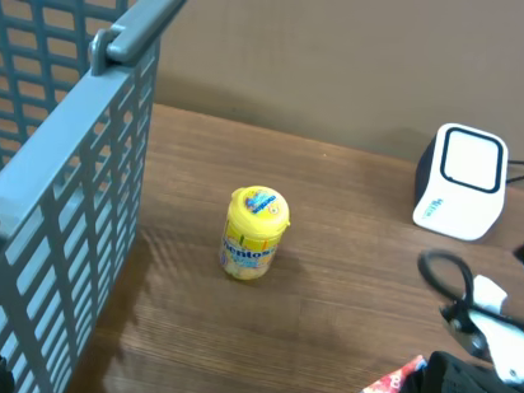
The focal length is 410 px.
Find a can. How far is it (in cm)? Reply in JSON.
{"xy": [258, 215], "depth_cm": 37.2}
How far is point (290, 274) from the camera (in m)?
0.451
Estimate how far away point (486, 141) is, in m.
0.509
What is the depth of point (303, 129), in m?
0.622
